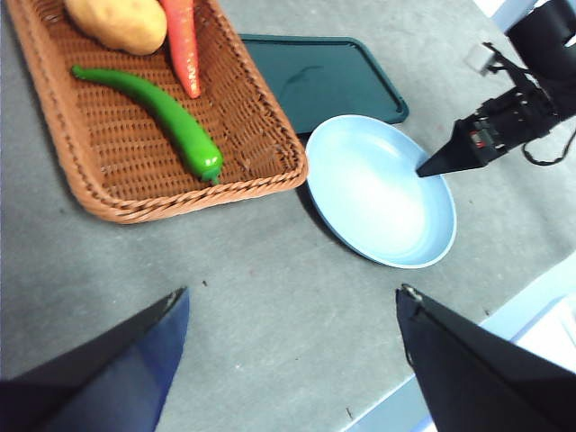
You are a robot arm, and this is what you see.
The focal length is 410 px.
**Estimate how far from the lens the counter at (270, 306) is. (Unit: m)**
around 0.353 meters

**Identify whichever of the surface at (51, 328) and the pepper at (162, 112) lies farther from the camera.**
the pepper at (162, 112)

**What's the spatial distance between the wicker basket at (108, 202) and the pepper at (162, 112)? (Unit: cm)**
around 12.5 centimeters

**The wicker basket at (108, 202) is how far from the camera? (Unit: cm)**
around 27.1 centimeters

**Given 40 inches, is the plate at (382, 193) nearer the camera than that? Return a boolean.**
true

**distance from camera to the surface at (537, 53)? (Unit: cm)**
around 38.1 centimeters

